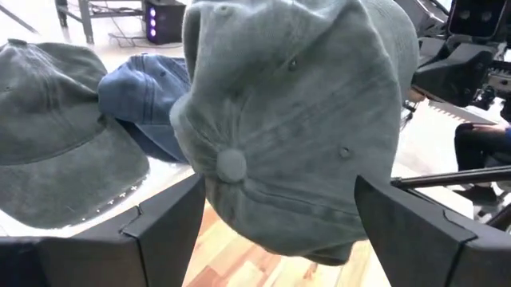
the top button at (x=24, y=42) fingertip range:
35 cm
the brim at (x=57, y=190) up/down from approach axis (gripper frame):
7 cm down
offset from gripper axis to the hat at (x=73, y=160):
20 cm left, 5 cm down
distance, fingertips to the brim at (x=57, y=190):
26 cm
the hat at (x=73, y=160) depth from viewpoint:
26 cm
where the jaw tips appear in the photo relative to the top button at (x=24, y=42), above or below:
below
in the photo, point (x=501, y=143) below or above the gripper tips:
above
